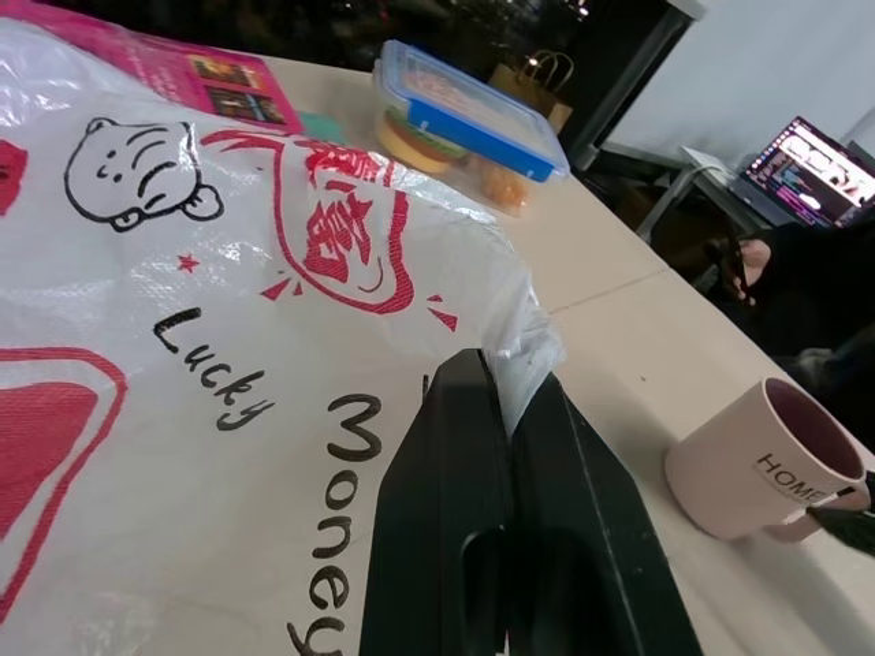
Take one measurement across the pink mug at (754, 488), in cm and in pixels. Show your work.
Actual size ≈ 11.1 cm
Edges: (703, 528), (838, 425)
Size in the image = sqrt((838 - 703)^2 + (528 - 425)^2) = 170 px
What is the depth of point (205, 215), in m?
0.13
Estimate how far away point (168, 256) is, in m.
0.13
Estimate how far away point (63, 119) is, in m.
0.14
